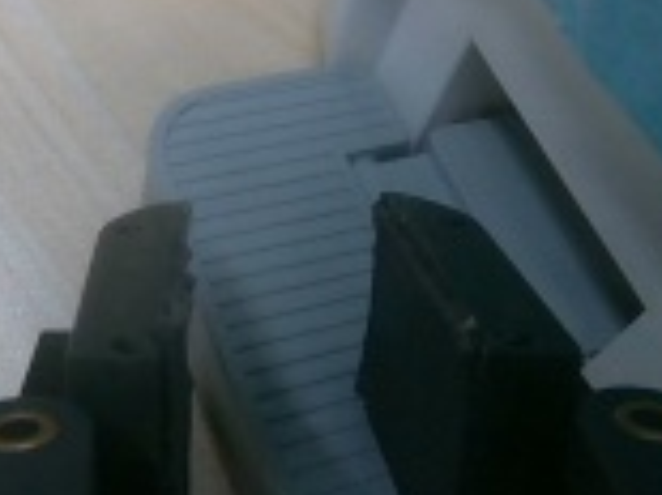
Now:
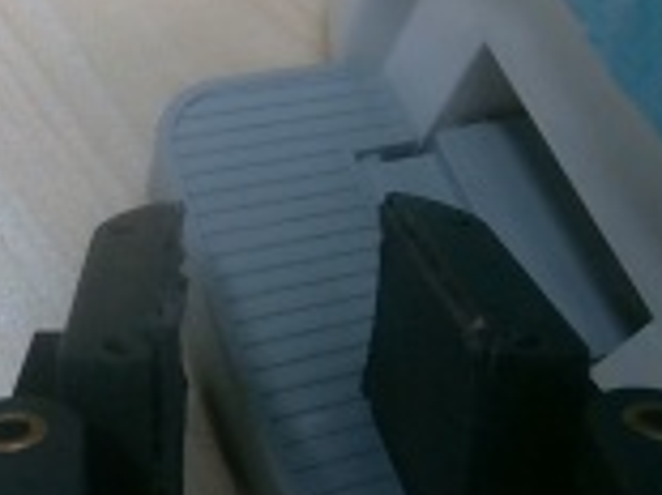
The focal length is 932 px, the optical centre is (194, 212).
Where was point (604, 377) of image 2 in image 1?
[596, 375]
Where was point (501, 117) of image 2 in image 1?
[493, 114]
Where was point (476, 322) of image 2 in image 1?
[467, 321]
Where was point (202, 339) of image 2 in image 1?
[200, 342]
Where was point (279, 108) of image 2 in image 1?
[270, 113]
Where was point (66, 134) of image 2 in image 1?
[61, 147]
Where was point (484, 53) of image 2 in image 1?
[472, 50]
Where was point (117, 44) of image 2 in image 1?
[111, 57]
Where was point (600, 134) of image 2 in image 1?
[585, 126]
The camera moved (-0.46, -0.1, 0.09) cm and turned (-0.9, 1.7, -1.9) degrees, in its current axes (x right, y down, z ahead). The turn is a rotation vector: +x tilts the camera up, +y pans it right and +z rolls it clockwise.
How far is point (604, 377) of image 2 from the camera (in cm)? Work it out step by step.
In image 1: (596, 375)
Lens distortion: small
With the camera's turn undone = (596, 375) rotated by (0.9, -1.7, 1.9) degrees = (557, 371)
Disparity in x = 557 - 604 = -47 px
Pixels from centre = 557 - 194 = 363 px
Depth = (focal length * move right - pixels from centre * move ahead) / disparity = (932 * (-0.46) - 363 * 0.09) / (-47) = (-428.72 - 32.67) / (-47) = -461.39 / (-47) = 9.8 cm
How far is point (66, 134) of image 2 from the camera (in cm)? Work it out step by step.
In image 1: (61, 147)
Lens distortion: small
With the camera's turn undone = (61, 147) rotated by (0.9, -1.7, 1.9) degrees = (35, 127)
Disparity in x = 35 - 66 = -31 px
Pixels from centre = 35 - 194 = -159 px
Depth = (focal length * move right - pixels from centre * move ahead) / disparity = (932 * (-0.46) - (-159) * 0.09) / (-31) = (-428.72 - (-14.31)) / (-31) = -414.41 / (-31) = 13.4 cm
